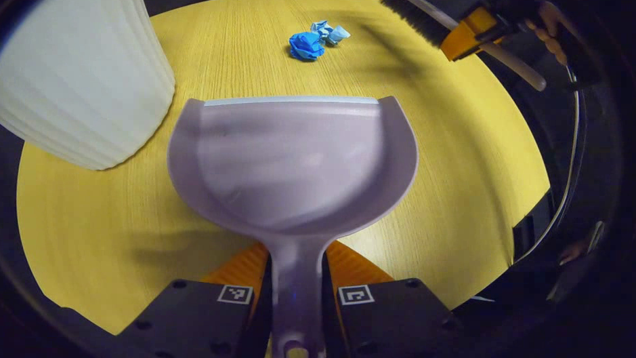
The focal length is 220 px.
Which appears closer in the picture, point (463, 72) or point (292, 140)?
point (292, 140)

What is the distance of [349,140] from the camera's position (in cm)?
17.5

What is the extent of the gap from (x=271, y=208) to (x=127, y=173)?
0.153 meters

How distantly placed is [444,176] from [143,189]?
1.001ft

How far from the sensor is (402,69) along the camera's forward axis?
0.834ft

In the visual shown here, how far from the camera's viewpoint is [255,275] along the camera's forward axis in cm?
9.2

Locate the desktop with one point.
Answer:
(86,239)

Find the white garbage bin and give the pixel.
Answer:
(80, 64)

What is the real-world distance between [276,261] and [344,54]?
0.278m

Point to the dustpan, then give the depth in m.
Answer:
[292,164], 0.165 m

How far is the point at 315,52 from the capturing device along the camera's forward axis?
0.211 meters

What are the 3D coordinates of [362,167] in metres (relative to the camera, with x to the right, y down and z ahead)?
(0.036, -0.010, 0.170)

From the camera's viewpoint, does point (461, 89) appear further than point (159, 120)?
Yes

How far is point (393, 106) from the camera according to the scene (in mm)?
173

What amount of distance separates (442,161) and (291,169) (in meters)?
0.171

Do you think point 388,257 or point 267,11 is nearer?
point 388,257

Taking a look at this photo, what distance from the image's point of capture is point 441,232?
0.625ft

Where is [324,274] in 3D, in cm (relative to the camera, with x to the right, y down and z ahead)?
(0.5, 5.5, 10.0)

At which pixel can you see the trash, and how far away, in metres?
(313, 41), 0.195 metres

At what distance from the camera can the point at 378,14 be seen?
0.310 m

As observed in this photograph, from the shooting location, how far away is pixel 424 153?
21.4 cm
